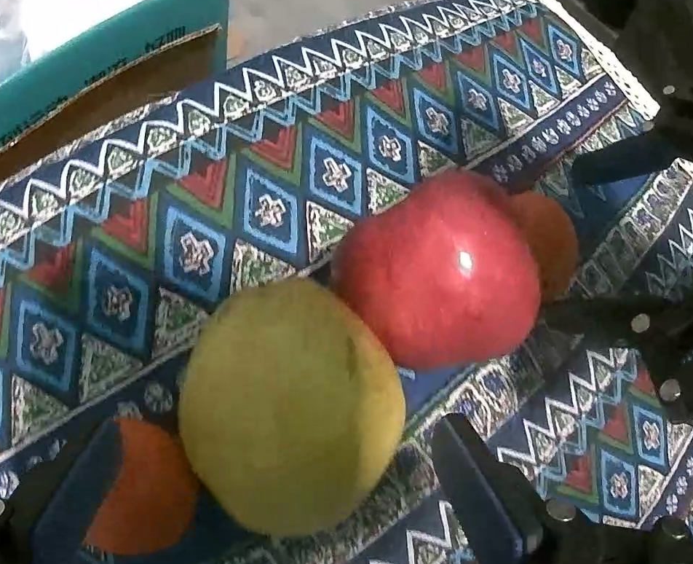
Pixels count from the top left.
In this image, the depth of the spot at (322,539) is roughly 14.9 cm.
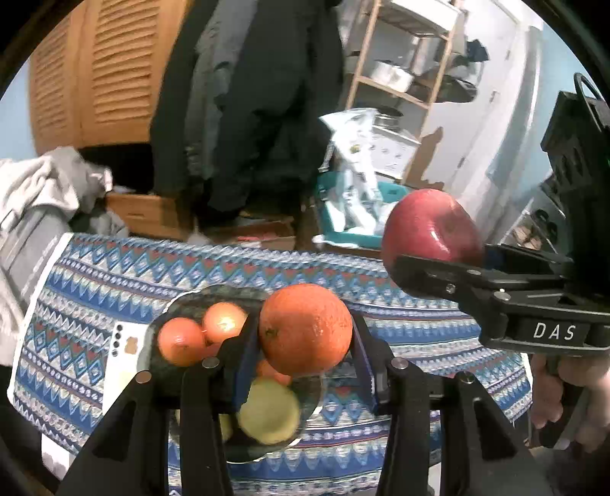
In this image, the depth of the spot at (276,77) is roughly 37.8 cm.
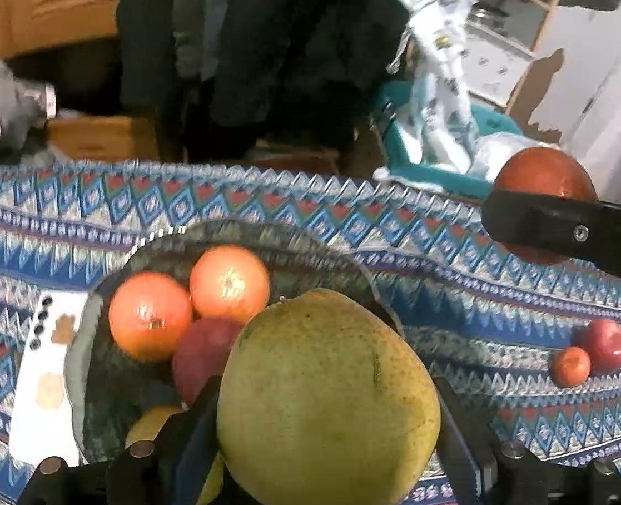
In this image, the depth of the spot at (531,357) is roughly 30.5 cm.
